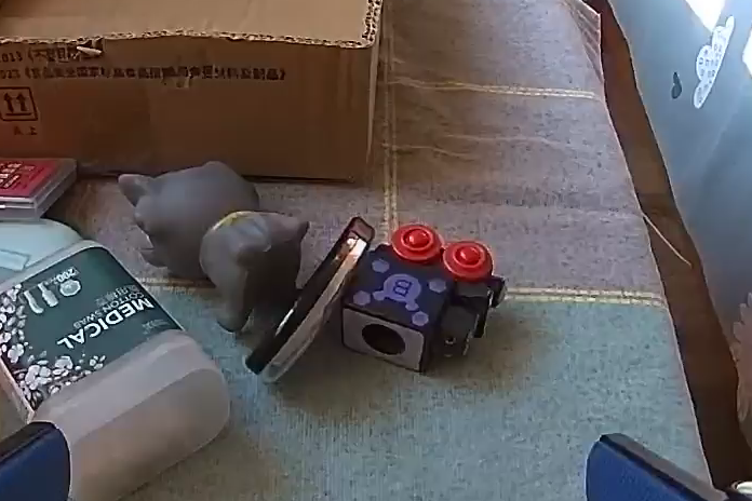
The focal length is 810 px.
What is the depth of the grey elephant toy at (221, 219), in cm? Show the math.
Real size ≈ 4.7 cm
Edges: (174, 274), (250, 186)
Size in the image = √((250 − 174)² + (274 − 186)²) = 116 px
Depth = focal length × real size / size in the image = 810 × 4.7 / 116 = 32.8 cm
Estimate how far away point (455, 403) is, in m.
0.30
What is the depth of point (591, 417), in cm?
29.1
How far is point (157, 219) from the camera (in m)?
0.31
